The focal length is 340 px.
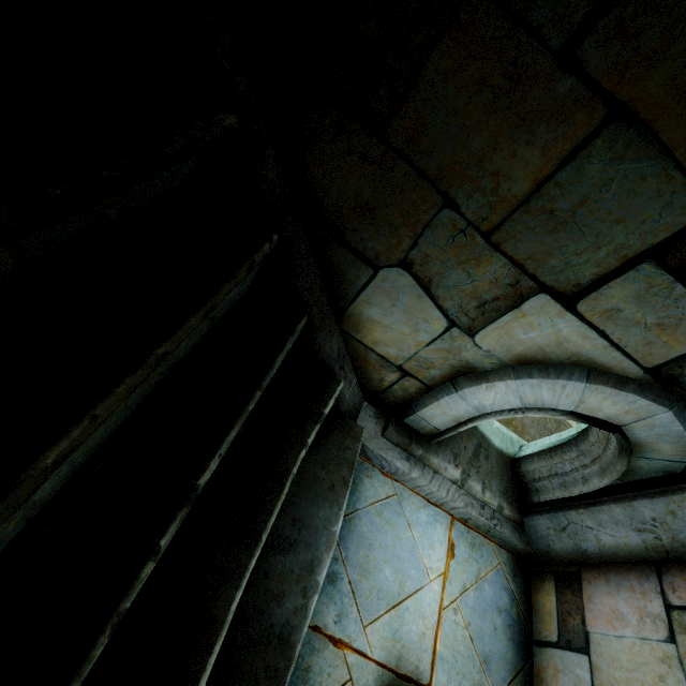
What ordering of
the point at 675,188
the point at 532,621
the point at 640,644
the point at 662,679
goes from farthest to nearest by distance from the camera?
the point at 532,621, the point at 640,644, the point at 662,679, the point at 675,188

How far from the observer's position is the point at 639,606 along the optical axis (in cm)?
180

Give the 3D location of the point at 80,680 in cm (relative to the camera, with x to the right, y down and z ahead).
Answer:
(-58, 75, 76)

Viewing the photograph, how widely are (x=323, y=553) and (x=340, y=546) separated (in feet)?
1.14

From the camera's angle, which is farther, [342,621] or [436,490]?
[436,490]

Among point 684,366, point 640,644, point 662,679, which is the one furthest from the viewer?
point 640,644

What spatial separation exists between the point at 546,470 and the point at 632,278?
61.0 inches

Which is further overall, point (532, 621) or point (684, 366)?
point (532, 621)

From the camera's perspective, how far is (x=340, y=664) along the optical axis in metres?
1.61

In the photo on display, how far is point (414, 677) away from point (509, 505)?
116cm

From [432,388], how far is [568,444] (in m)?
1.03

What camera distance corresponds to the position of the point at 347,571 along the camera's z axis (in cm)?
183

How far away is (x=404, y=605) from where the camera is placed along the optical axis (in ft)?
6.16

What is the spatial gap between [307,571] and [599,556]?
1727 millimetres

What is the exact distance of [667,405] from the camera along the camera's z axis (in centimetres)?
153

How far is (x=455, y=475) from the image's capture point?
226cm

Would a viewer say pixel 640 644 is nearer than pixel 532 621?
Yes

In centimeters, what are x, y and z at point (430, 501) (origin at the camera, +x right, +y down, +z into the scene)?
(58, 106, 229)

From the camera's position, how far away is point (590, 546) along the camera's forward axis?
2.02m

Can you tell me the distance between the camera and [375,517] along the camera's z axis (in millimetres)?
2055

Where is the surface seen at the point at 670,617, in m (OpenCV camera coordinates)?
(1.60, 1.35, 1.68)

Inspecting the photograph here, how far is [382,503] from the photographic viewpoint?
2119 millimetres

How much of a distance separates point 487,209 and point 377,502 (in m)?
1.72
